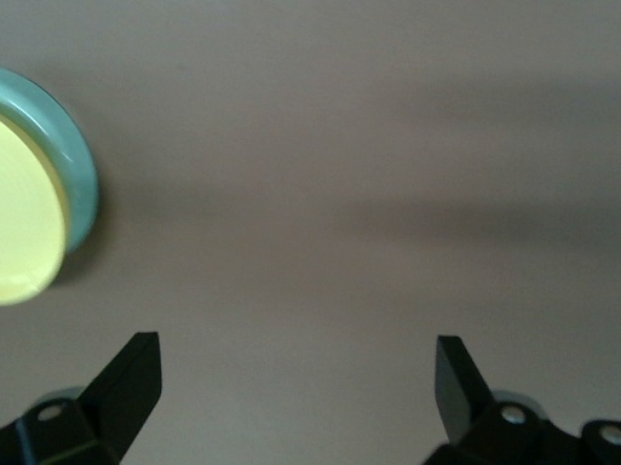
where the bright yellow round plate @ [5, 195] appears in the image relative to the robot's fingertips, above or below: Above.
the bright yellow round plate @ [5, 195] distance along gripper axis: 0.222 m.
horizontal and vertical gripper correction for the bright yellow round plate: Left: 0.257 m and up: 0.019 m.
